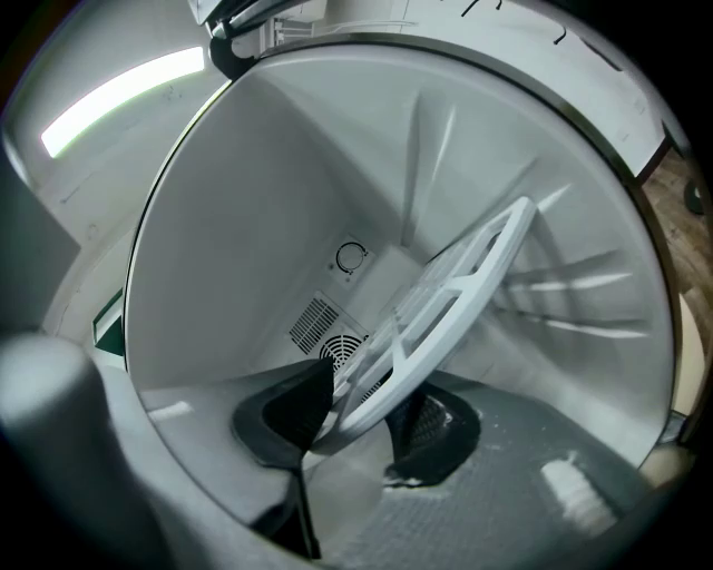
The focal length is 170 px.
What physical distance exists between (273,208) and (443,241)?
0.471ft

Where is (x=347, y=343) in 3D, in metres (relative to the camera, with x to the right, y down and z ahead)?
(-0.013, 0.088, 0.222)

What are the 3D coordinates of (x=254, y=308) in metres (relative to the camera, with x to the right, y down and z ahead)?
(-0.135, 0.039, 0.202)

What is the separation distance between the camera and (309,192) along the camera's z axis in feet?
0.49

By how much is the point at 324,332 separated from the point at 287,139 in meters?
0.23

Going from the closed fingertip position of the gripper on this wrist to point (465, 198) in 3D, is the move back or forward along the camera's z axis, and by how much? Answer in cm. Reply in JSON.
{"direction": "back", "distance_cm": 4.3}

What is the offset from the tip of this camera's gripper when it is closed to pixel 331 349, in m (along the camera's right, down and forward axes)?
(-0.028, 0.045, 0.120)

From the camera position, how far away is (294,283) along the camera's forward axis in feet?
0.78

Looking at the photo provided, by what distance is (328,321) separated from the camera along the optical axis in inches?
9.42

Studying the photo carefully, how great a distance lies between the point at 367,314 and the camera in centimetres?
22.6

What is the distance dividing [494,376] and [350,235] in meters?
0.29

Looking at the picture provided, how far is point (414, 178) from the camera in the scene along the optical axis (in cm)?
7.6

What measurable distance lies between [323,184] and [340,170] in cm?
3.8

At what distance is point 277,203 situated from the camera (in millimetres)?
133

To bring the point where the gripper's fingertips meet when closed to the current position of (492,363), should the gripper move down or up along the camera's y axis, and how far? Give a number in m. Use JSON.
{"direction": "down", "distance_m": 0.062}

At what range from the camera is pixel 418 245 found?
0.526ft

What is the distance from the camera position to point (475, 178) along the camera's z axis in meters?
0.05

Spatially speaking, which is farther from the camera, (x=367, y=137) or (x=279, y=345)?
(x=279, y=345)

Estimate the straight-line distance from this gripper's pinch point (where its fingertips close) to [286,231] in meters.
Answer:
0.14

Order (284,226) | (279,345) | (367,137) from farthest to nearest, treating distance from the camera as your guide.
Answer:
(279,345), (284,226), (367,137)

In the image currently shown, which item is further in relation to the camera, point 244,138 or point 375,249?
point 375,249

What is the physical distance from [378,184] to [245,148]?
0.09m

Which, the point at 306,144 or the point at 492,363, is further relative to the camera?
the point at 492,363

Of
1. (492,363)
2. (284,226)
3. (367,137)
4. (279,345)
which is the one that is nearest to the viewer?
(367,137)

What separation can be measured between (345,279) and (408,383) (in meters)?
0.19

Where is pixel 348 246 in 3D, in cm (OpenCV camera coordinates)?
(-1.2, -4.7, 23.7)

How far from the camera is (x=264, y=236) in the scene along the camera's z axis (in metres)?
0.15
